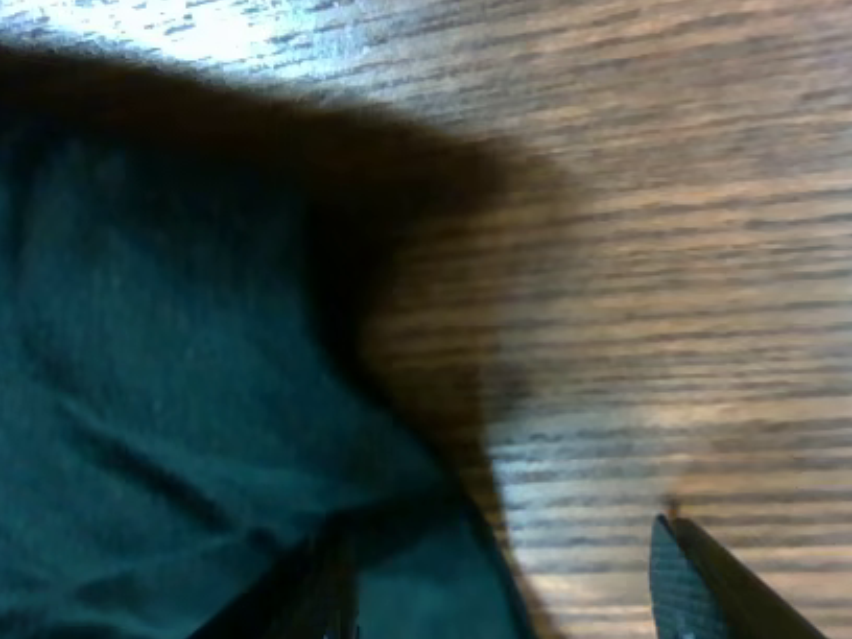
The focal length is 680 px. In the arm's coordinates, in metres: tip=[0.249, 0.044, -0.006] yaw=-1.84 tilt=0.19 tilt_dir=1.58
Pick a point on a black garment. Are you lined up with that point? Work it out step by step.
Black garment: at (120, 437)
Where the gripper would land: (529, 505)
Gap right in the image ≈ -0.062 m
Gap up in the image ≈ 0.009 m
Image right, in the arm's axes = (cos(yaw), sin(yaw)) = (cos(-1.84), sin(-1.84)) = (-0.266, -0.964)
Image up, in the arm's axes = (-sin(yaw), cos(yaw)) = (0.964, -0.266)
Move = gap right * image right + gap up * image up = -0.062 * (-0.266, -0.964) + 0.009 * (0.964, -0.266) = (0.025, 0.057) m
Target = tip + move = (0.249, 0.044) + (0.025, 0.057) = (0.274, 0.101) m
Distance to move = sqrt(0.025^2 + 0.057^2) = 0.062 m
Lined up (within 0.02 m)? 0.062 >= 0.02, so no
